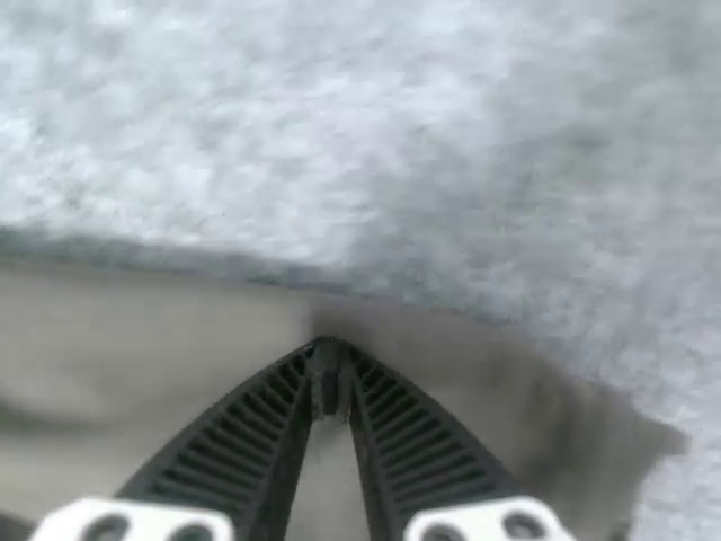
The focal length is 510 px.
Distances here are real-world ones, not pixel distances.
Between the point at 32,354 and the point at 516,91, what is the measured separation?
126 mm

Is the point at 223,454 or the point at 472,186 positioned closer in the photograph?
the point at 223,454

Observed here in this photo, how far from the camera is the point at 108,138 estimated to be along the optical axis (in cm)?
11.0

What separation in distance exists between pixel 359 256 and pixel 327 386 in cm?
3.1

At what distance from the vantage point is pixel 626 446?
135 millimetres

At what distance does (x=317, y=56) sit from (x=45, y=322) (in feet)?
0.285

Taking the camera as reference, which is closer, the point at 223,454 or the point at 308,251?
the point at 223,454

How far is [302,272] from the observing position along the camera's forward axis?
121mm

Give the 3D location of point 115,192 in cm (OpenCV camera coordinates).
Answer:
(-5.8, -1.8, 11.4)

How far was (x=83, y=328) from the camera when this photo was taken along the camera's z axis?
120 millimetres

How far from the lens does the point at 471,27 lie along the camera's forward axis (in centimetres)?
10.3

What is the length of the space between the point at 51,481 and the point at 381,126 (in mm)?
126

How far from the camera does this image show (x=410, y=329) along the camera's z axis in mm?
121

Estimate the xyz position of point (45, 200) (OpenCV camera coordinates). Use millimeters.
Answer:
(-74, -16, 115)

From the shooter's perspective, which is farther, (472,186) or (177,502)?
(472,186)

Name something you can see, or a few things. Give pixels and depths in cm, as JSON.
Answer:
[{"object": "olive shirt", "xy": [136, 339], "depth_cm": 12.1}]

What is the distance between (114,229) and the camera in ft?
0.385

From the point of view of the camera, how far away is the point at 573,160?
0.369ft
